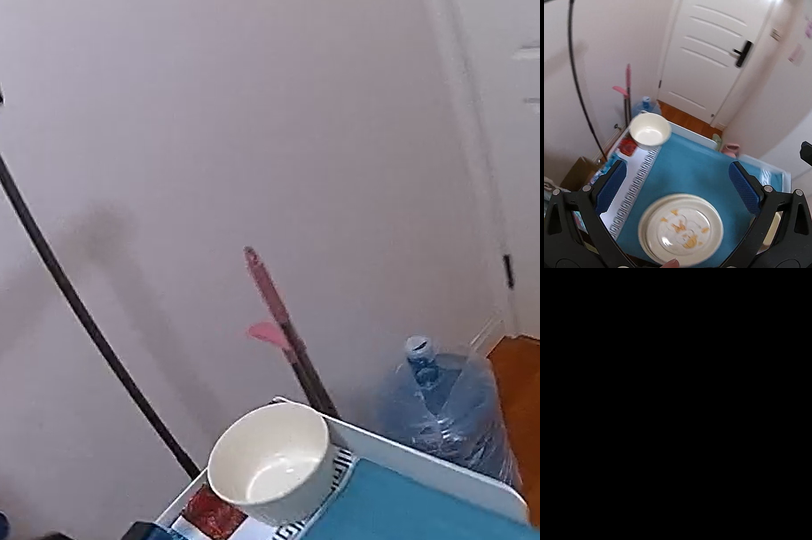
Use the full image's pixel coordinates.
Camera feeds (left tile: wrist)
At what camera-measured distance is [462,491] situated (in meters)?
0.35

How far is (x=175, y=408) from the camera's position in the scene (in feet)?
2.98

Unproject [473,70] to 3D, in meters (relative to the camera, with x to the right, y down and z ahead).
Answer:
(0.428, -0.470, 1.125)

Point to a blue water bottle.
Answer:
(445,410)

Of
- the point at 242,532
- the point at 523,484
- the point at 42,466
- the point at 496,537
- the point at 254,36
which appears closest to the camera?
the point at 496,537

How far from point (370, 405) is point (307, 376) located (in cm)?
50.5

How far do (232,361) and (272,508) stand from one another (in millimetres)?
590

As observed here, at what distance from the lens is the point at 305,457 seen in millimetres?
448

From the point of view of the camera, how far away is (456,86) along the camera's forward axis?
1.17m

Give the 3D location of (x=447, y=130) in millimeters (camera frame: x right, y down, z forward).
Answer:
(394, -336, 1202)

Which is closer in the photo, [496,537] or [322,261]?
[496,537]

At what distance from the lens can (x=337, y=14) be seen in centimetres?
97.1

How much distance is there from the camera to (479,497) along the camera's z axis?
336 mm

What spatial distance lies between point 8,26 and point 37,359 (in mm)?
478

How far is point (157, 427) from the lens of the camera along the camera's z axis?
2.333ft

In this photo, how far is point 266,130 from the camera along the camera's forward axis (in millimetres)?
934

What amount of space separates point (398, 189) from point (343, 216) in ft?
0.54

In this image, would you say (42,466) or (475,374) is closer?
(42,466)

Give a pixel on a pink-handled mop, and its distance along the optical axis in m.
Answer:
(284, 328), 0.706 m
